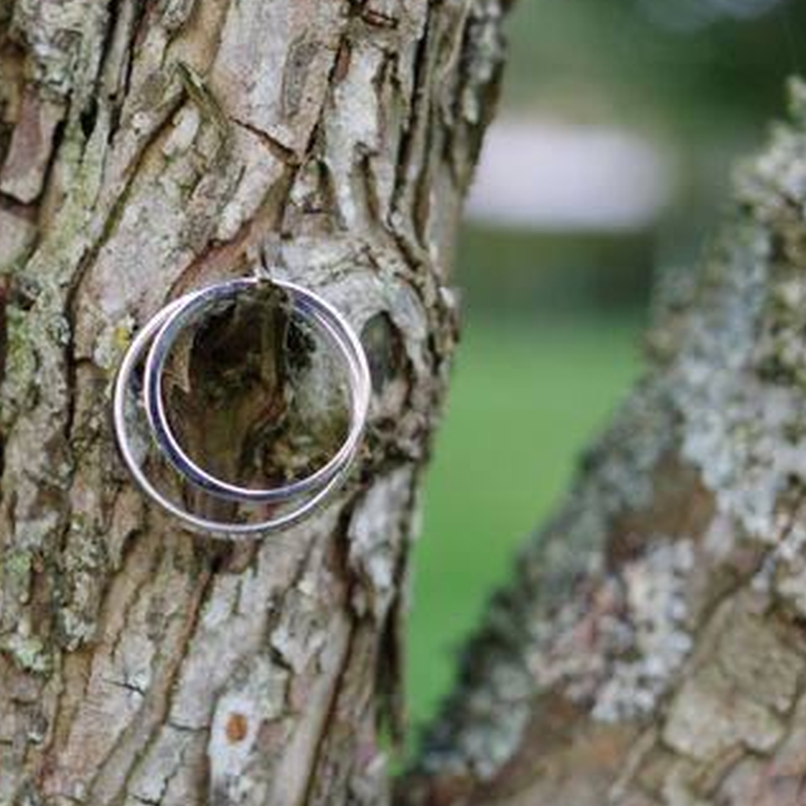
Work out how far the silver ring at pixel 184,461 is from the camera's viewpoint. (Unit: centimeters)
Around 20.0 cm.
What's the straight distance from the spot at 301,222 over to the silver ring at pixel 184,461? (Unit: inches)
About 0.9 in apart.
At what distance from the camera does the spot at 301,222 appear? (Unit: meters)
Around 0.208 m.
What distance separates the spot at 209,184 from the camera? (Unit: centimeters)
I'd say 20.6 cm.
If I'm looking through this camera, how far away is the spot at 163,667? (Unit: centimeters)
About 20.8 cm.
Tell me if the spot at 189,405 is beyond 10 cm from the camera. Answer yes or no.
yes
